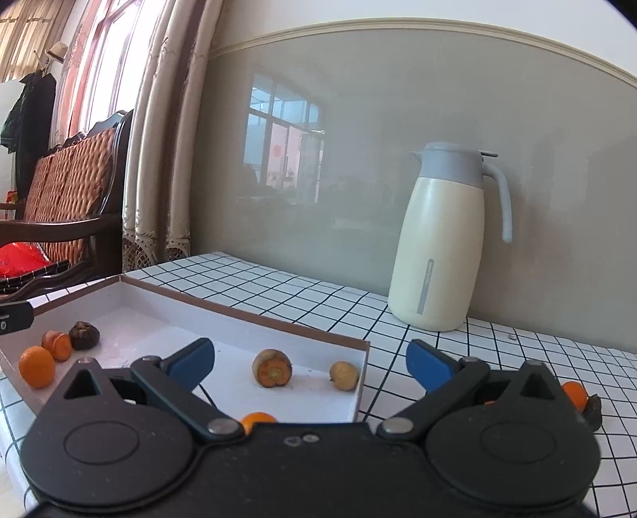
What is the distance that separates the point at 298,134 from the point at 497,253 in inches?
18.24

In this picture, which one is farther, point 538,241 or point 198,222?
point 198,222

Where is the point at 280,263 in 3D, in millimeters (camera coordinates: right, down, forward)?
(-71, -19, 660)

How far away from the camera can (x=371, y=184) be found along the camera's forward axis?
53.9 cm

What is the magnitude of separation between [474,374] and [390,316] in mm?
394

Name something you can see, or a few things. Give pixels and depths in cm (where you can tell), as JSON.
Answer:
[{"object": "yellowish fruit", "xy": [344, 375], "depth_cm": 26.5}, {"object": "dark fruit", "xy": [593, 412]}, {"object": "cream jug", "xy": [442, 247], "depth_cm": 38.7}]

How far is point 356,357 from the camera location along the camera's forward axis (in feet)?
0.918

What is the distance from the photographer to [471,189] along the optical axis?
0.369m

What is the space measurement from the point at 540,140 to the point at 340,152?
396mm

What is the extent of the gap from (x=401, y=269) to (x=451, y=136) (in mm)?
268

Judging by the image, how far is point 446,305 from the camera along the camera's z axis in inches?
15.80

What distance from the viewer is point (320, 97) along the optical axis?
0.549 m

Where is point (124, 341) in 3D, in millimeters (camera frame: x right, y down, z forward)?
(-213, 78, 281)

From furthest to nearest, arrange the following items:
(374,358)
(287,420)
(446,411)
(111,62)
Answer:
(111,62) > (374,358) > (287,420) > (446,411)

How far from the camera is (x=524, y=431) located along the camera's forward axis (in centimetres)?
4.6

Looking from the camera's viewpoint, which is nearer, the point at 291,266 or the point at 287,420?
the point at 287,420

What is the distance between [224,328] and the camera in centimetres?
31.5

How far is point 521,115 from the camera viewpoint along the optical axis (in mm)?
382
